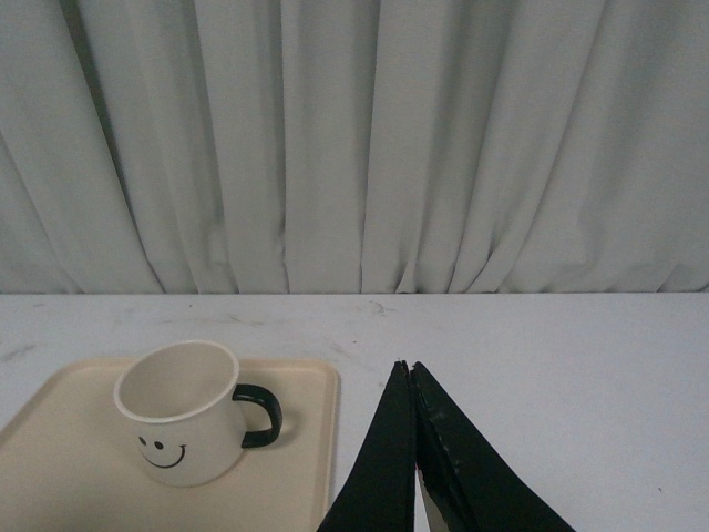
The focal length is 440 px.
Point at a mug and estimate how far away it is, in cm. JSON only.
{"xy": [175, 431], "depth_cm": 31.5}
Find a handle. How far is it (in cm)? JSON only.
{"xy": [247, 392], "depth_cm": 34.8}
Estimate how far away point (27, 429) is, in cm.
41.5
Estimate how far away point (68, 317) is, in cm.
57.4
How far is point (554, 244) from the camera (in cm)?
55.8
